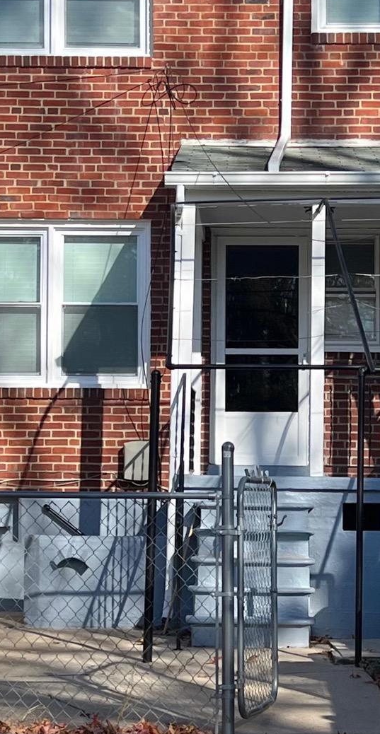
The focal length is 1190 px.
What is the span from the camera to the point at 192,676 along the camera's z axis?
25.5ft

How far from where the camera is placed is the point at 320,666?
8.28 m

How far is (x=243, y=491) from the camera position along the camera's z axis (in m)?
6.24

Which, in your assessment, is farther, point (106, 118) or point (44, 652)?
point (106, 118)

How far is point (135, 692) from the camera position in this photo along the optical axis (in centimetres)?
718

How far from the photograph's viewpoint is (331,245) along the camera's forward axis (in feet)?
37.4

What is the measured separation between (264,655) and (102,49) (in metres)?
6.41

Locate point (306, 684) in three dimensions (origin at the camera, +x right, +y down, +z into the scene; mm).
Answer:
(744, 2034, 7599)

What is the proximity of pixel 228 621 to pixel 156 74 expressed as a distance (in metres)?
6.55

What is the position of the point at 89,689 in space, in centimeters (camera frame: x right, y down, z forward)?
(-61, 197, 726)

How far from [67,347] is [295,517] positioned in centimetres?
301

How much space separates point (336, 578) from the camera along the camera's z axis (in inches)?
379

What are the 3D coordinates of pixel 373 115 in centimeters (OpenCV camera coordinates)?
(171, -235, 1110)

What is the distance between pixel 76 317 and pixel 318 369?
10.3 ft

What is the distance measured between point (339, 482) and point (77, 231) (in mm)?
3448

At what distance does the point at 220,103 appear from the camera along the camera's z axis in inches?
437

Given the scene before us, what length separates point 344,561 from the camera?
31.7 feet

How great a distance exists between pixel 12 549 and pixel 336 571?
2.89m

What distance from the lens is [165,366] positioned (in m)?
10.7
